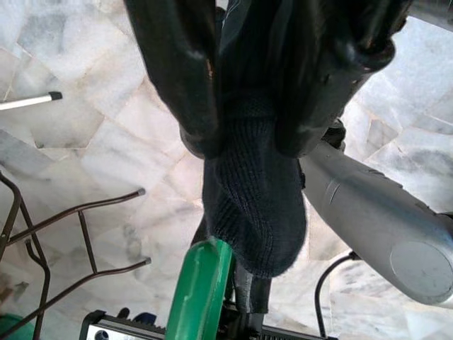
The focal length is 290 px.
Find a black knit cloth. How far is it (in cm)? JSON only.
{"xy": [252, 188], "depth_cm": 8.1}
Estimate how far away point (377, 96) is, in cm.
80.7
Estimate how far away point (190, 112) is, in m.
0.068
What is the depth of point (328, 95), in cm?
6.7
